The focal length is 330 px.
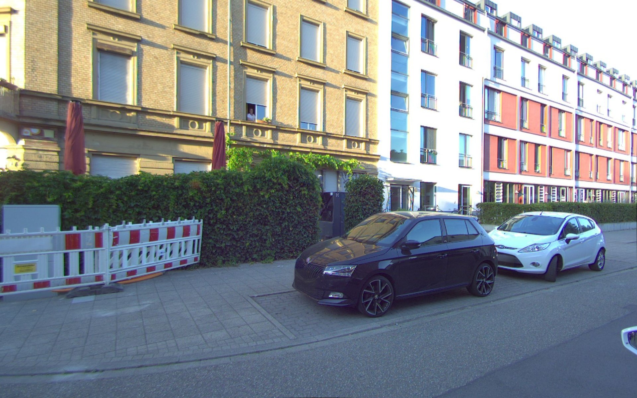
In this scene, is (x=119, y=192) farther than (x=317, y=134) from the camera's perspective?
No

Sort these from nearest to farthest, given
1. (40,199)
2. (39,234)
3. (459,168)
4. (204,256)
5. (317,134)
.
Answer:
(39,234), (40,199), (204,256), (317,134), (459,168)

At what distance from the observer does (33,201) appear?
241 inches

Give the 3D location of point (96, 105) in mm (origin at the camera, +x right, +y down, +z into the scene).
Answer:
(-8552, -3516, 12446)

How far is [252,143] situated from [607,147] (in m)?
42.0

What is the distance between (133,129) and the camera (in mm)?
12888

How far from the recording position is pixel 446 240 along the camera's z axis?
563 centimetres

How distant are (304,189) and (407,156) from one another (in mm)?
13539

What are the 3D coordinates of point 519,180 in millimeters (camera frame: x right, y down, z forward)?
(16770, -1695, 27670)

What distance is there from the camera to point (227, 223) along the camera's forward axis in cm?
800

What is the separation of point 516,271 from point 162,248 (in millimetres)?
8070

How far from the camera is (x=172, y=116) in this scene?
13.8 m

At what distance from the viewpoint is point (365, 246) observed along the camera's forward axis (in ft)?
16.3

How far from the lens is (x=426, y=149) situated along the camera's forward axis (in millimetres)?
21759

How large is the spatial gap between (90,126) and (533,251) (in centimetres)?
1468

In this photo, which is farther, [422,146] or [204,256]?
[422,146]

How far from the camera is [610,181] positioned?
1483 inches

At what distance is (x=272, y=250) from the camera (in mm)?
8652

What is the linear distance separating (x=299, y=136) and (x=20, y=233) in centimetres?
1286

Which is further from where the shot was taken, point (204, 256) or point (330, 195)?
point (330, 195)

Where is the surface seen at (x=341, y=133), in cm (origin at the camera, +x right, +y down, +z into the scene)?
(114, -361, 1808)

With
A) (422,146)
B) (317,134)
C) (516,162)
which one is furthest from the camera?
(516,162)

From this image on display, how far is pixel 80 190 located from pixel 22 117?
7469mm
